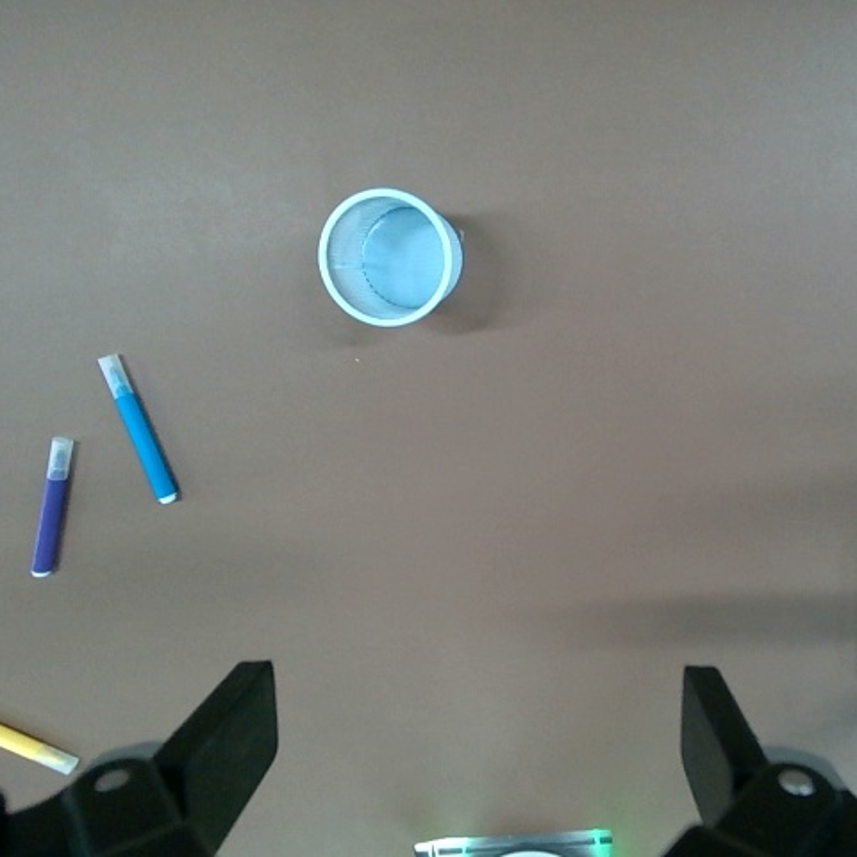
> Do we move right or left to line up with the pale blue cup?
From what I can see, left.
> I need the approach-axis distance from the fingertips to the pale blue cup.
Roughly 40.8 cm ahead of the tips.
